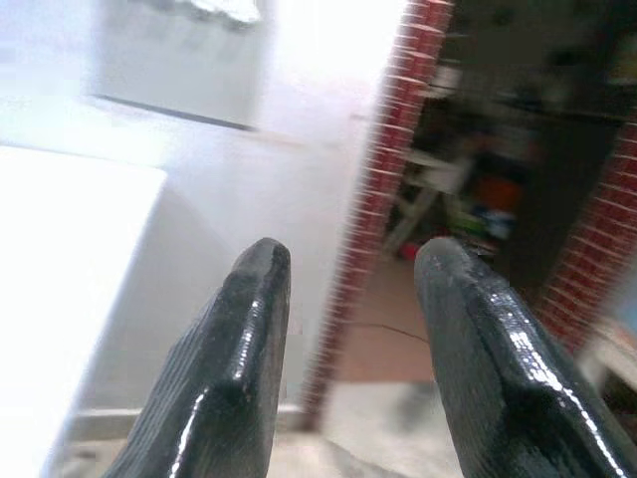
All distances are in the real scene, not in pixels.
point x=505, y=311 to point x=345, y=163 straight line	0.89 metres.
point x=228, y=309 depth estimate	0.07 metres.
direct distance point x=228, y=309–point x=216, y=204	0.86 metres.
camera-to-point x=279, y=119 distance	0.87 metres.
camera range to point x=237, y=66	0.81 metres.
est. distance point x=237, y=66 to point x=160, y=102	0.17 metres.
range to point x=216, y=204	0.90 metres.
